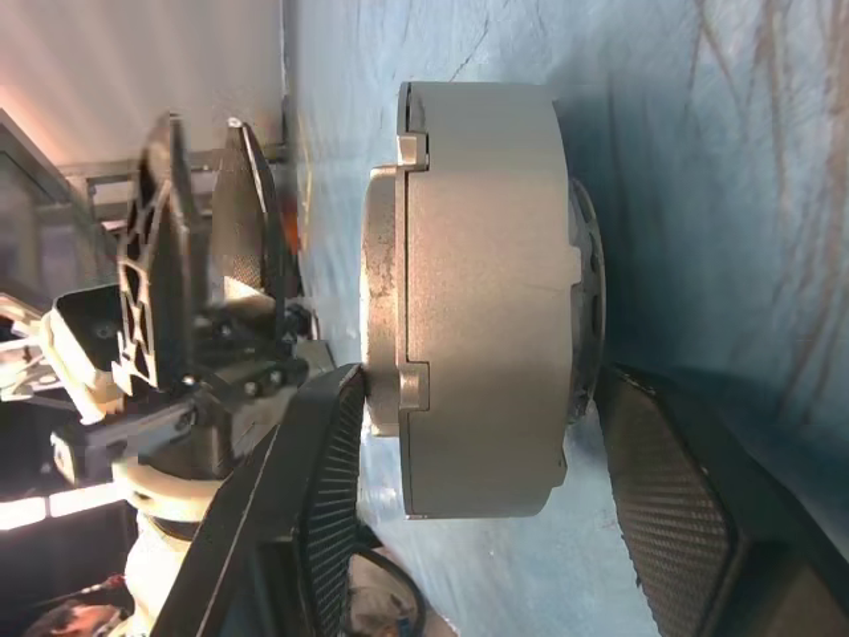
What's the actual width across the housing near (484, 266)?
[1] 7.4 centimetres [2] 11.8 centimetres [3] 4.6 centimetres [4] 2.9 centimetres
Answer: 3
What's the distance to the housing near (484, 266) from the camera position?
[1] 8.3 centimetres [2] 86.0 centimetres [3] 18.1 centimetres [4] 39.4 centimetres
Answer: 1
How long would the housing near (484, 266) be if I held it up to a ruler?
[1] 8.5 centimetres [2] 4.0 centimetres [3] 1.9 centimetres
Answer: 1
